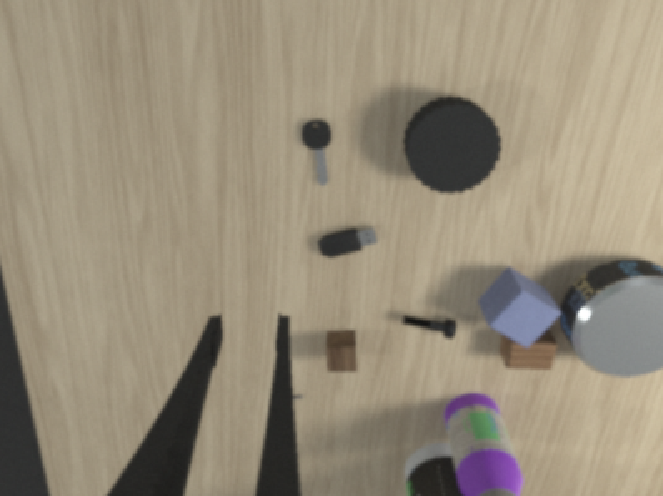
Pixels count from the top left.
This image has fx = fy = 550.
the cap relative offset (hand frame): Right: 10.4 cm, then up: 0.4 cm, then forward: 18.8 cm
the bottle located at <485, 461> left or right of hand: Right
fingertip closer (the block located at <530, 353> or the key): The key
Wrist-cam up/down from the gripper's centerline toward the bottle located at <485, 461>: Down
